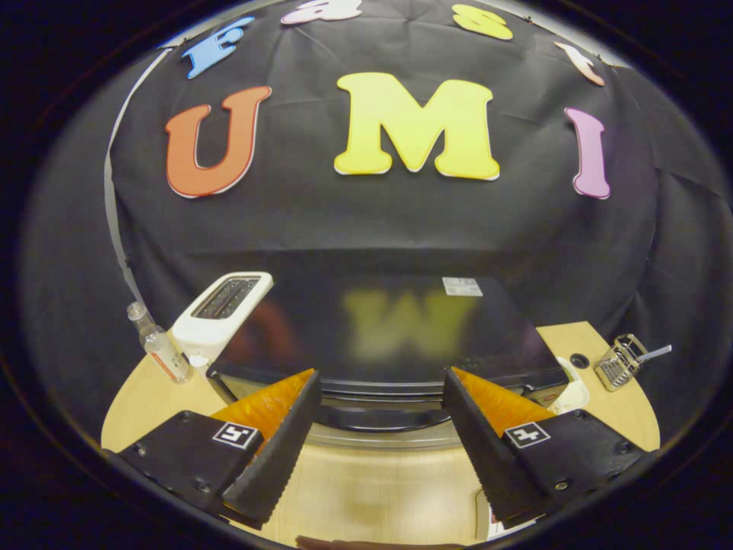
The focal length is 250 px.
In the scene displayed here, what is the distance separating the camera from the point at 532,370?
157mm

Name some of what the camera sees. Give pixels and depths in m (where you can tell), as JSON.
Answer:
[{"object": "toaster oven", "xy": [385, 328], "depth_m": 0.228}, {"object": "wooden table", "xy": [378, 496]}, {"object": "small pale sticker", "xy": [462, 286], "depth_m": 0.302}]

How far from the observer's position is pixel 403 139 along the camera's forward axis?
414 millimetres

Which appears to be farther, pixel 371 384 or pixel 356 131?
pixel 356 131

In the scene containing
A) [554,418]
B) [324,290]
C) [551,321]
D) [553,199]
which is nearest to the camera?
[554,418]

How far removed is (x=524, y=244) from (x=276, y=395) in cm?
57.3

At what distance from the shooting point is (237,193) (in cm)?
45.0

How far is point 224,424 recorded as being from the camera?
0.066 m

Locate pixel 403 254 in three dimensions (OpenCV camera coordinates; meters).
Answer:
(0.075, -0.047, 0.496)

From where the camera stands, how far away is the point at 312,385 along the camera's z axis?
126 mm

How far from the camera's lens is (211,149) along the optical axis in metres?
0.399

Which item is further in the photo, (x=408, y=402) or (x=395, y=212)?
(x=395, y=212)

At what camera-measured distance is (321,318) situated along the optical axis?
0.808 ft

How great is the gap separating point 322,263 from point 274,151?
29.6 cm

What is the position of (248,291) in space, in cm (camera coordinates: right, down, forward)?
(-18.9, 2.9, 36.1)

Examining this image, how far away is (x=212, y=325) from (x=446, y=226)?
460mm

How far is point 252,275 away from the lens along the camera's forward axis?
1.380 ft

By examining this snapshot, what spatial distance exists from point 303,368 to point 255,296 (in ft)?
0.692
